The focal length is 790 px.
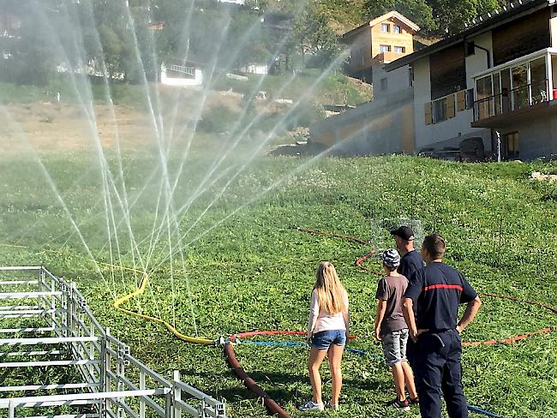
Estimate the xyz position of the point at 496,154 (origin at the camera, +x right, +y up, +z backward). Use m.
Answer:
(9.80, 2.45, -35.62)

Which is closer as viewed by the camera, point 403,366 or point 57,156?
point 403,366

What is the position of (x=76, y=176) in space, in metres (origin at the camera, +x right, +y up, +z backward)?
(-8.95, 1.46, -35.16)

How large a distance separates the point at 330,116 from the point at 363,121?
11413 millimetres

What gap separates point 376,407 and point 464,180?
2024 centimetres

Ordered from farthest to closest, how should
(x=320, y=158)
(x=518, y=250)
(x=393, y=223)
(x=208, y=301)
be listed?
1. (x=320, y=158)
2. (x=393, y=223)
3. (x=518, y=250)
4. (x=208, y=301)

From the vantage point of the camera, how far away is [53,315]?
35.2 feet

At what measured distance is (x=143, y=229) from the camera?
23.4 meters

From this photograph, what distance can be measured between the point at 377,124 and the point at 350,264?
3385 centimetres

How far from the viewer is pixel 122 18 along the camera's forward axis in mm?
32562

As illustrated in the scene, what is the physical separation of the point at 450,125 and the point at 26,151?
25.4 meters

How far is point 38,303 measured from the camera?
12.3 m

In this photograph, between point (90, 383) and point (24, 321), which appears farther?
point (24, 321)

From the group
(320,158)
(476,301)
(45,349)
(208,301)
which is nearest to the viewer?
(476,301)

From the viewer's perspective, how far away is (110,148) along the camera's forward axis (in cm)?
5128

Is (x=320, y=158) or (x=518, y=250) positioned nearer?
(x=518, y=250)

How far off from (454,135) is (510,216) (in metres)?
18.0

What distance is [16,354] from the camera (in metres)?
9.70

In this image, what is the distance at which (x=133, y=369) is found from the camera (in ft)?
32.3

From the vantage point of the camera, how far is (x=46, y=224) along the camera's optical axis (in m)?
24.7

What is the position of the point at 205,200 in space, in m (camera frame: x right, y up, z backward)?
(-2.63, 0.32, -28.41)

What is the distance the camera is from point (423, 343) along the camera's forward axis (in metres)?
7.09

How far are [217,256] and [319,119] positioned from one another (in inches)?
1715
